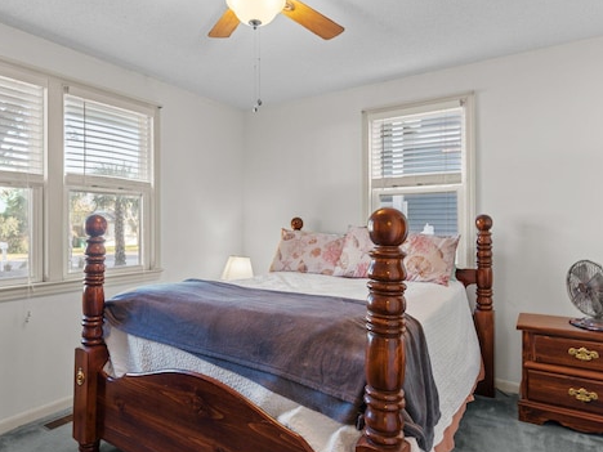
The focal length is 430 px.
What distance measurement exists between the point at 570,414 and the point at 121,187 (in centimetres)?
322

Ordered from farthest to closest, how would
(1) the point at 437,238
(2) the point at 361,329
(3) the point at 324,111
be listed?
(3) the point at 324,111 > (1) the point at 437,238 > (2) the point at 361,329

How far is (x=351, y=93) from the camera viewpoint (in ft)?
12.5

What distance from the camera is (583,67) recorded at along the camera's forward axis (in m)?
2.99

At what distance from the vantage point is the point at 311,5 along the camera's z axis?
237cm

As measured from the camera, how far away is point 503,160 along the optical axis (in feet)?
10.6

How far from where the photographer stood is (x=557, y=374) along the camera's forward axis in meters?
2.62

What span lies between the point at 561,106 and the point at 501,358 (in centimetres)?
178

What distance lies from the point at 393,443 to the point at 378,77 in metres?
2.92

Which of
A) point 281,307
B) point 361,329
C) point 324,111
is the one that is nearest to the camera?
point 361,329

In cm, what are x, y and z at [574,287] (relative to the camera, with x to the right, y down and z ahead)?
(161, 37, 273)

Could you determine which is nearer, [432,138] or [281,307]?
[281,307]

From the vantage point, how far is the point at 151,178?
336 centimetres

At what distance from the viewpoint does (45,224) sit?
262cm

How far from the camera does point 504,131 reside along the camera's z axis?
10.5 feet

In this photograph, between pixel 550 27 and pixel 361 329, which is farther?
pixel 550 27

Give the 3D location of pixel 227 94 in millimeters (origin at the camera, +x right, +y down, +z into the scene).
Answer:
(-679, -1190, 3834)

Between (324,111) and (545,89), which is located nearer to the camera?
(545,89)

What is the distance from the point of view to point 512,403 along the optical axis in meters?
2.96

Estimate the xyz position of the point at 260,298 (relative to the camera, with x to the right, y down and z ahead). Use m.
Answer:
(-0.20, 0.34, 2.01)

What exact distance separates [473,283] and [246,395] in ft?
6.92

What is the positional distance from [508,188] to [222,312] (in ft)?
7.79

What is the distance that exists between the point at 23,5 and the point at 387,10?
6.54 feet
